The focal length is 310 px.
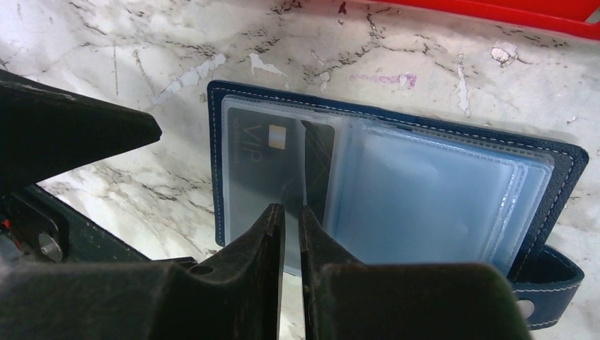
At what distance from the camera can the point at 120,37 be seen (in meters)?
0.17

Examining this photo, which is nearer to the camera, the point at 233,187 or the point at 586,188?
the point at 586,188

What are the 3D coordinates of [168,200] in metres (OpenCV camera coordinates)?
(-0.090, 0.019, 0.206)

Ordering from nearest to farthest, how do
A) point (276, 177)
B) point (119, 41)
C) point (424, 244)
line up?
point (424, 244) → point (276, 177) → point (119, 41)

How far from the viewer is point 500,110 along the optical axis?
0.11 metres

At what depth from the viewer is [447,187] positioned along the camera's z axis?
12.0 centimetres

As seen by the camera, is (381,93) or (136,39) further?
(136,39)

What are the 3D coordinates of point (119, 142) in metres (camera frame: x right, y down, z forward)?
(-0.077, -0.012, 0.129)

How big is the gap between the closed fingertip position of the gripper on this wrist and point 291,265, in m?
0.04

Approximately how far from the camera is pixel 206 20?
0.15 m

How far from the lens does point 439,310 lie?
31mm

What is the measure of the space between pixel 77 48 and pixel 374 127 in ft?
0.62

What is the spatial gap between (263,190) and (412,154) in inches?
2.94

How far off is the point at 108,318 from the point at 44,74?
0.25 m

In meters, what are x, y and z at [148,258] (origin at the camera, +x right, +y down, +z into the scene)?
(-0.122, 0.070, 0.244)

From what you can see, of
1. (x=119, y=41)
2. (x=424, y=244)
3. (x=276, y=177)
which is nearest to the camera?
(x=424, y=244)

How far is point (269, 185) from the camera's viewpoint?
0.15m

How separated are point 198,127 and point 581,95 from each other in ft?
0.56

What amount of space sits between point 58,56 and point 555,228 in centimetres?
28.7

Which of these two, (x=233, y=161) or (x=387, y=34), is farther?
(x=233, y=161)

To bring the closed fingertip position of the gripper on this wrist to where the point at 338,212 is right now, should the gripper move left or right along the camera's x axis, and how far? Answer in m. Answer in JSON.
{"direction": "right", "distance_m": 0.022}

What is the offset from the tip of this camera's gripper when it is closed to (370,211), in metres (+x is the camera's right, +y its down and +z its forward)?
(0.035, -0.001, -0.014)

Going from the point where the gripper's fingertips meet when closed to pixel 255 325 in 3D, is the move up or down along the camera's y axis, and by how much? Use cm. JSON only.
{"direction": "down", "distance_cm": 1.8}

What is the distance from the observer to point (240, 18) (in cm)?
14.0

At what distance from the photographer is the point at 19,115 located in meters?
0.10

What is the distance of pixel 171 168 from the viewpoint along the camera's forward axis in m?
0.19

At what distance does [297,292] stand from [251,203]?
0.225 feet
